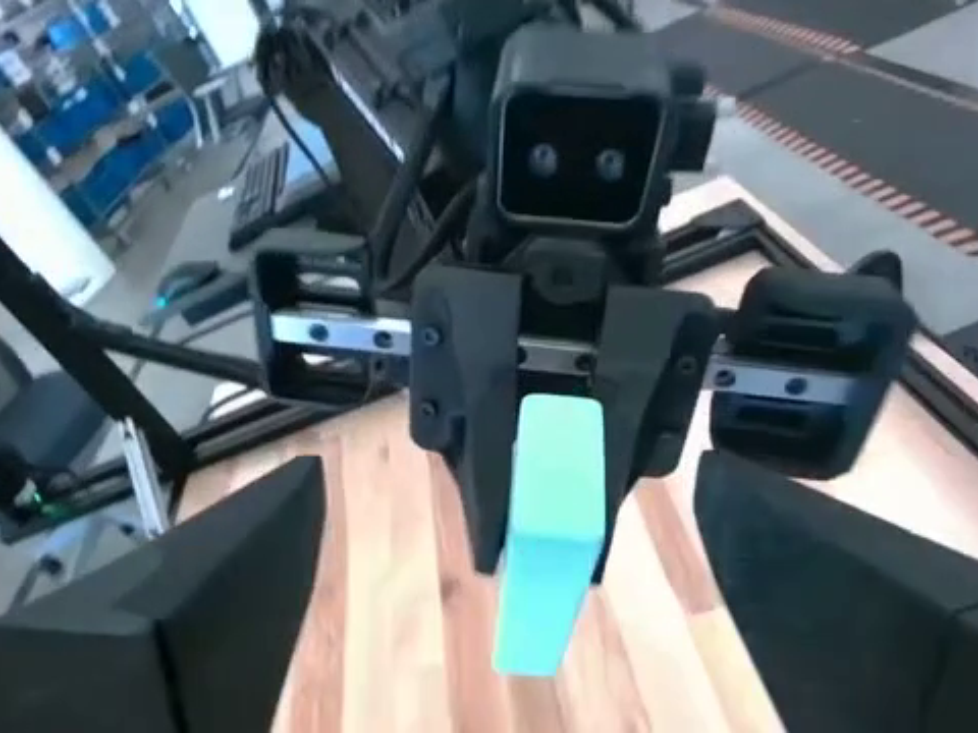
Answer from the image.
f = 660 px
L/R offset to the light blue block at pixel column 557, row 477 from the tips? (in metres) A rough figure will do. 0.01 to the right
